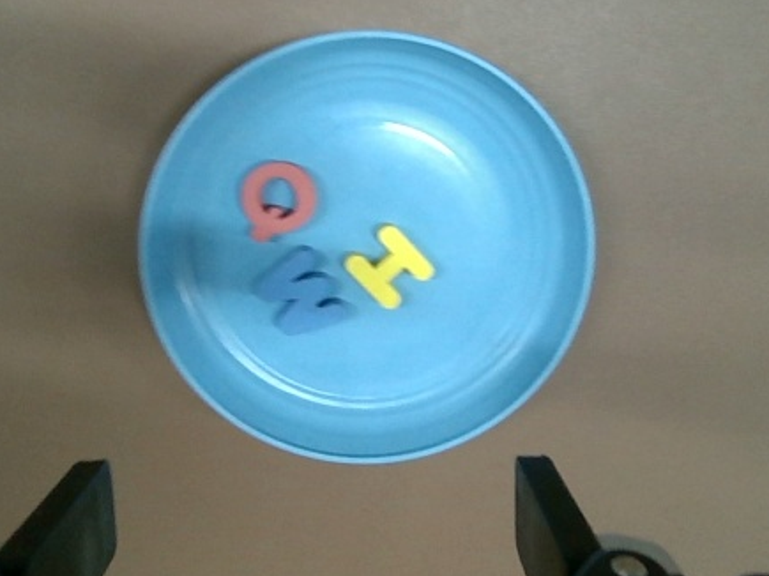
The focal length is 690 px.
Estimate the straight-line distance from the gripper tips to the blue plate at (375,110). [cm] Looks like 17.5 centimetres.
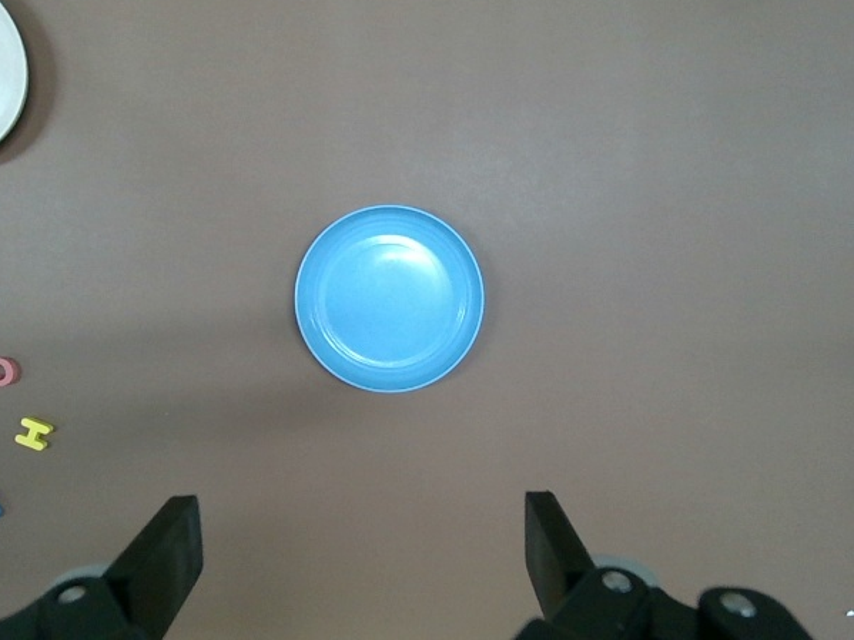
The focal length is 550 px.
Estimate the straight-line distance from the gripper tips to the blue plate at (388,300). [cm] Looks like 43.7 centimetres.
